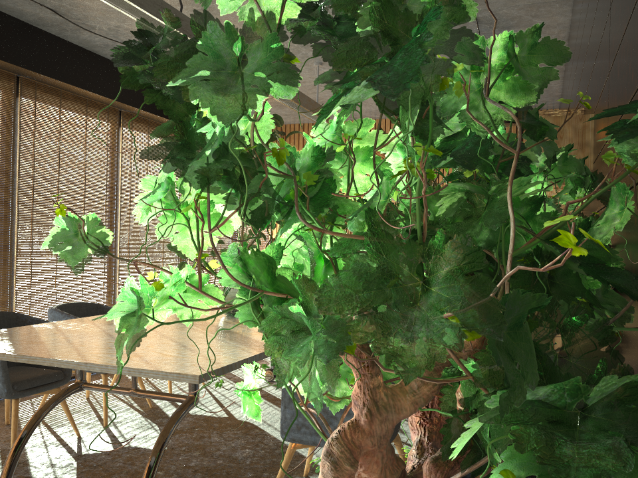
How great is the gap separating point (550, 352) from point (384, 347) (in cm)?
19

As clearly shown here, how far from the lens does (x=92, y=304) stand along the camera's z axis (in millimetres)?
5472

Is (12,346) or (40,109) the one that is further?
(40,109)

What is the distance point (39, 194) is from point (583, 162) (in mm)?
5815

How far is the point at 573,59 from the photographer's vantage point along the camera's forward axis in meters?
4.44

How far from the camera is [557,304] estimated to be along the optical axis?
0.58 m

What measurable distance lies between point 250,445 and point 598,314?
391 centimetres

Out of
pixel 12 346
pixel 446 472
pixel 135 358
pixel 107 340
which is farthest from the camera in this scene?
pixel 107 340

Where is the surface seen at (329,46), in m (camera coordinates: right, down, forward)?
(0.01, -0.26, 0.81)

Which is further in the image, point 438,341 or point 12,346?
point 12,346

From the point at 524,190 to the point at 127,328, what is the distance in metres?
0.45

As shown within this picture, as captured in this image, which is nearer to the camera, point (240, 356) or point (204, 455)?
point (240, 356)

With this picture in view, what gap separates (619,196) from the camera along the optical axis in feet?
2.01

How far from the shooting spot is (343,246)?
2.11 ft

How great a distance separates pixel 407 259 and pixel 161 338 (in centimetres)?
334

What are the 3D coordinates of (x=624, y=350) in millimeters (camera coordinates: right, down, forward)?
(764, 278, 1476)

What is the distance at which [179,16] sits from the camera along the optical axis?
3.86 meters

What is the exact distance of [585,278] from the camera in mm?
623

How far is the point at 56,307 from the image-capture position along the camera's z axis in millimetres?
5065

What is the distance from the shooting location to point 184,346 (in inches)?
128

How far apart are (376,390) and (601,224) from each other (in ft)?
0.97

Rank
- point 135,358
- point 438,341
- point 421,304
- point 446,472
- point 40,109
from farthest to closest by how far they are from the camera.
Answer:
1. point 40,109
2. point 135,358
3. point 446,472
4. point 421,304
5. point 438,341

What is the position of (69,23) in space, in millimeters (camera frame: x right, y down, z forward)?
(-2287, -1976, 5407)
